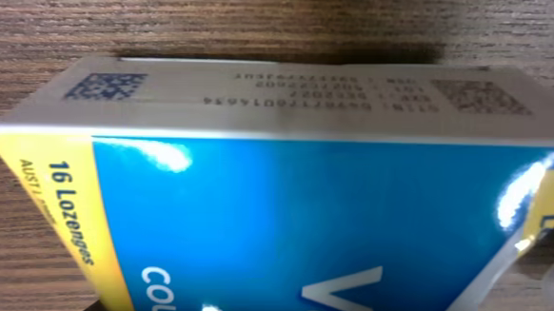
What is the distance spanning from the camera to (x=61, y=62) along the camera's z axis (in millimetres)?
63

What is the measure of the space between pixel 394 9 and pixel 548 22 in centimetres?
3.5

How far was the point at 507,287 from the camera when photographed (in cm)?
13.0

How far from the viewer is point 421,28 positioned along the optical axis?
0.06 metres

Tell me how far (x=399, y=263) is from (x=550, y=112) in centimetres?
3.2

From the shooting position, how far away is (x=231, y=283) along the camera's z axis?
0.05m

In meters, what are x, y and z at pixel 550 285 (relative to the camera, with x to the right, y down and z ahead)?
(0.119, 0.057, 0.132)

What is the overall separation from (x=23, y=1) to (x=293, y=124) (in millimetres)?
56

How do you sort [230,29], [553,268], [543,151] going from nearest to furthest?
[543,151] → [230,29] → [553,268]

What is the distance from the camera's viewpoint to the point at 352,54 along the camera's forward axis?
0.213 ft

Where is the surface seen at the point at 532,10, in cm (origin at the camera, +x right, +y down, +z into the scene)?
(5.3, -3.0, 6.3)

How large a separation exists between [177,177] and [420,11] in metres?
0.06

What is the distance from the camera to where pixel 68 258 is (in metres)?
0.10

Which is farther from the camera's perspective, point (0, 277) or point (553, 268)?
point (553, 268)

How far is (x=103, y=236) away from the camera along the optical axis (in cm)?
4.6

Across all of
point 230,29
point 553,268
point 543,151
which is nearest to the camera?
point 543,151

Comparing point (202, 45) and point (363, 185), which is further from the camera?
point (202, 45)

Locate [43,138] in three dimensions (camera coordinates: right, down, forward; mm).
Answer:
(-28, -2, 37)

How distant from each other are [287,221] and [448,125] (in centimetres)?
2.5

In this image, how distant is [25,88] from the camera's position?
2.58 inches

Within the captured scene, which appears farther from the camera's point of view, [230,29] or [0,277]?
[0,277]

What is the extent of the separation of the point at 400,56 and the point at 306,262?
47mm

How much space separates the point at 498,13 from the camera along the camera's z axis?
2.47 inches
